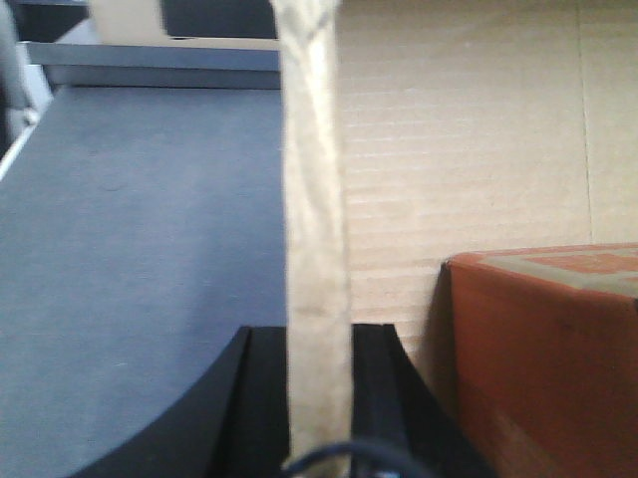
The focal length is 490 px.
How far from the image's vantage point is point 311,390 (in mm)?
71

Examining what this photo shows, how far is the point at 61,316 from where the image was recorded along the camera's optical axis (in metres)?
0.540

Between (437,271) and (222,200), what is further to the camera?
(222,200)

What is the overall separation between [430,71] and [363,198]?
0.240 feet

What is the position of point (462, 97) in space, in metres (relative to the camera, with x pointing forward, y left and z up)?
(0.251, -0.079, 0.062)

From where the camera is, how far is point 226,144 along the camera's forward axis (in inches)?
30.91

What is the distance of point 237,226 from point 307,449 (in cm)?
59.5

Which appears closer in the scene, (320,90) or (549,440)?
(320,90)

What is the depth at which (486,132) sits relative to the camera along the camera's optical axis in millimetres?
253

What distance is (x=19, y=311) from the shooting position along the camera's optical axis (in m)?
0.542

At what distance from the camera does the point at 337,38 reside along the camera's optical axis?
0.791 feet

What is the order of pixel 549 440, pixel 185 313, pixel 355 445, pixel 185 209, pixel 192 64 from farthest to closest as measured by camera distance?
pixel 192 64
pixel 185 209
pixel 185 313
pixel 549 440
pixel 355 445

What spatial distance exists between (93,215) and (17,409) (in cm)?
27.0

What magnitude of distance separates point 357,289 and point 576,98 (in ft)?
0.502

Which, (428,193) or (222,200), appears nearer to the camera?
(428,193)

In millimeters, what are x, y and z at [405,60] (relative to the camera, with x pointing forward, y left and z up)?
(247, -49, 79)

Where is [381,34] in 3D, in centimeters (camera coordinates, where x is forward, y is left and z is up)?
(24.5, -3.7, 9.1)

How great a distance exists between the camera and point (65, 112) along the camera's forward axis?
838 millimetres

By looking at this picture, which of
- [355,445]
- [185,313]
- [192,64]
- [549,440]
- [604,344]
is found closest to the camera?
[355,445]

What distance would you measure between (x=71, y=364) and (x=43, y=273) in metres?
0.138

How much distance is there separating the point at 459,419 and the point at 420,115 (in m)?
0.153

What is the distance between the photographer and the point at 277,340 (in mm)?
99

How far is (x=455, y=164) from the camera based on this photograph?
25.1 cm
